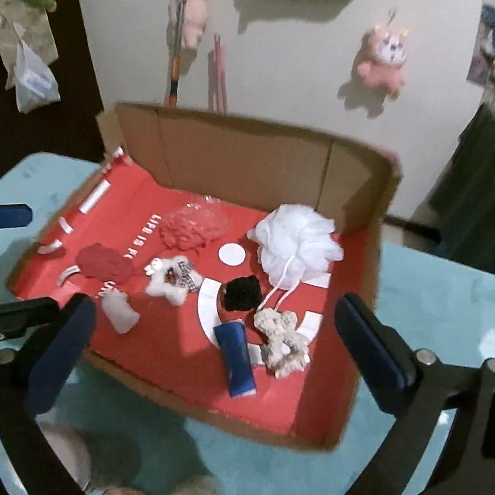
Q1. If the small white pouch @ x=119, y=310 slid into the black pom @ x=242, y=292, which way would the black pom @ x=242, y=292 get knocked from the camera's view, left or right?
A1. right

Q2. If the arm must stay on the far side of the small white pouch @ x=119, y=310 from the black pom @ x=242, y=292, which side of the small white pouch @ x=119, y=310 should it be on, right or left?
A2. left

